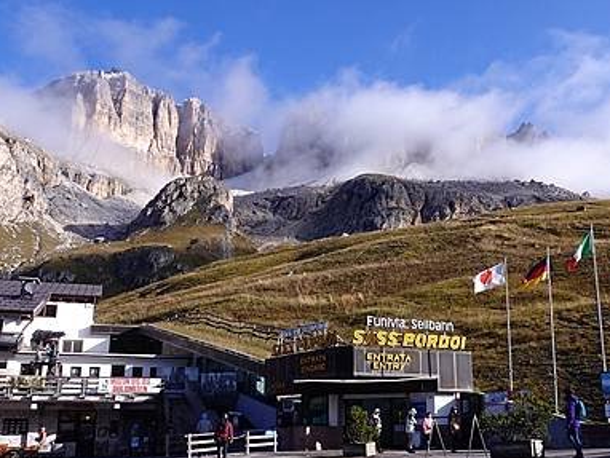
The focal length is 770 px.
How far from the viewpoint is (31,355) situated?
57236 millimetres

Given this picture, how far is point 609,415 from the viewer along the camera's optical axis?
29.2m

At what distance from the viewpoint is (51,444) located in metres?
47.8

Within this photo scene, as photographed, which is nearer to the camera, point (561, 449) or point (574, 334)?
point (561, 449)

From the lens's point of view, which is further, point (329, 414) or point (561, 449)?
point (329, 414)

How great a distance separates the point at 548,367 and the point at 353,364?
66.1 ft

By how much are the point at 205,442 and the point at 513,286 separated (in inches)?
1867

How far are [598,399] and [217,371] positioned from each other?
83.3ft

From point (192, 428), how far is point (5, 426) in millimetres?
11784

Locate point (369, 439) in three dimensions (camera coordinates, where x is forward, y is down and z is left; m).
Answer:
(30.07, 8.35, -2.56)

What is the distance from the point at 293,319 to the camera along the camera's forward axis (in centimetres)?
7564

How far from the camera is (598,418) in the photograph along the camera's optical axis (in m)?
38.2

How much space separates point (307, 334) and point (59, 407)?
759 inches

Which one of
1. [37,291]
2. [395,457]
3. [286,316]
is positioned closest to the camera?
[395,457]

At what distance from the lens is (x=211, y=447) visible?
37336mm

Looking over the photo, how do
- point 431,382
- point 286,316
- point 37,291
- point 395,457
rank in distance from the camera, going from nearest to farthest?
point 395,457 → point 431,382 → point 37,291 → point 286,316

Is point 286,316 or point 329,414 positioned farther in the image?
point 286,316

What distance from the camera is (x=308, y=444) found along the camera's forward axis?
3640 cm

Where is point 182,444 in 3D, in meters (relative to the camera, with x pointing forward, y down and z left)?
(40.87, 11.37, 6.39)

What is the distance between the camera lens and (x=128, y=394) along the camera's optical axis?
49246 mm

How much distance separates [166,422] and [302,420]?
46.3 feet

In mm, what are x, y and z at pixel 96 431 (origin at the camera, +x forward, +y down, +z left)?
(49888, 12938, 13187)

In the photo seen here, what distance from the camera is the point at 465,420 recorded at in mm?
32455
